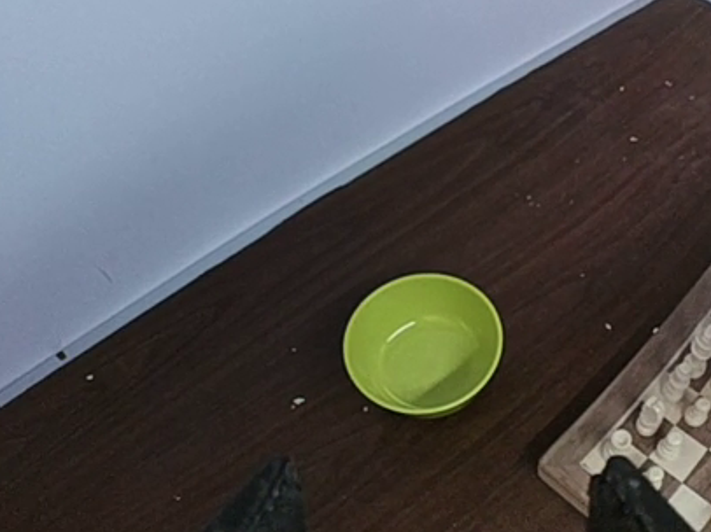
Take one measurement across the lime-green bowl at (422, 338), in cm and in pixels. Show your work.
Actual size ~ 10.8 cm
Edge pixels: (372, 292), (475, 395)
Size in pixels = sqrt((475 - 372)**2 + (395 - 292)**2) = 146 px
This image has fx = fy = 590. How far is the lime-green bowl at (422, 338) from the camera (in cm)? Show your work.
Distance = focal length * actual size / size in pixels = 590 * 10.8 / 146 = 43.6 cm
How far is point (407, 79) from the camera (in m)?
0.620
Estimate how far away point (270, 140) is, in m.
0.548
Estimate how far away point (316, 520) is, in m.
0.362
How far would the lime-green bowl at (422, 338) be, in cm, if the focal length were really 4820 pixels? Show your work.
Distance = focal length * actual size / size in pixels = 4820 * 10.8 / 146 = 356.5 cm
